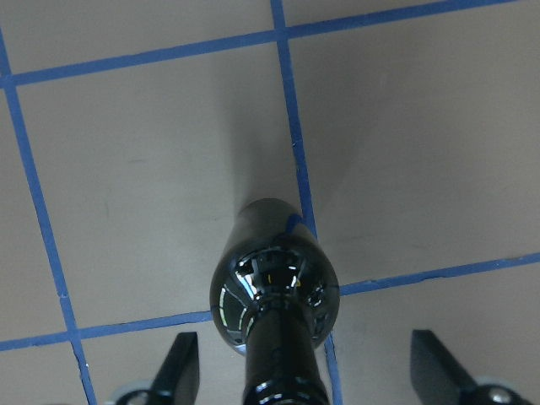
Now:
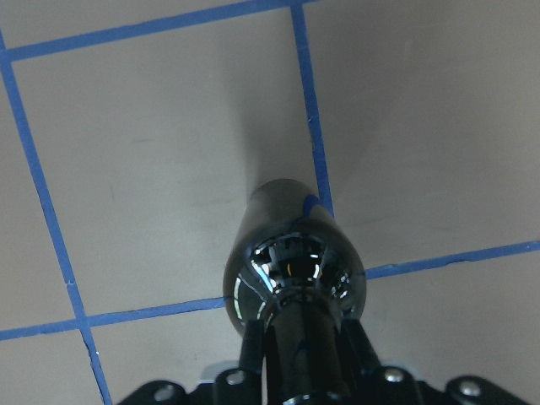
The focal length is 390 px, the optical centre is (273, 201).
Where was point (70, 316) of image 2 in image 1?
[61, 329]
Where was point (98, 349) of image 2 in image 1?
[87, 362]
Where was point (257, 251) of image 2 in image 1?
[241, 263]
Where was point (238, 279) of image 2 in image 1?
[223, 289]
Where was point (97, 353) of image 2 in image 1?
[87, 365]
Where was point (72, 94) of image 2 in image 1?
[72, 116]
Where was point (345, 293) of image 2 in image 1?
[319, 302]
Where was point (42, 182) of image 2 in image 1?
[40, 199]
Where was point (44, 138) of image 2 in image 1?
[44, 157]
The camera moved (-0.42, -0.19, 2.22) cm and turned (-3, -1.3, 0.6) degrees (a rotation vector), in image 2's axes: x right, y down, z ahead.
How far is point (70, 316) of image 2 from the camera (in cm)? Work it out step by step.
Match in image 1: (61, 329)
Lens distortion: small
With the camera's turn undone = (61, 329) rotated by (3, 1.3, -0.6) degrees = (77, 307)
Disparity in y = 307 - 316 = -9 px, too small to triangulate
Depth ≈ 36.2 cm
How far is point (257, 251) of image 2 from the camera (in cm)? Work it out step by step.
Match in image 1: (241, 263)
Lens distortion: small
With the camera's turn undone = (241, 263) rotated by (3, 1.3, -0.6) degrees = (251, 242)
Disparity in y = 242 - 251 = -9 px, too small to triangulate
Depth ≈ 18.9 cm
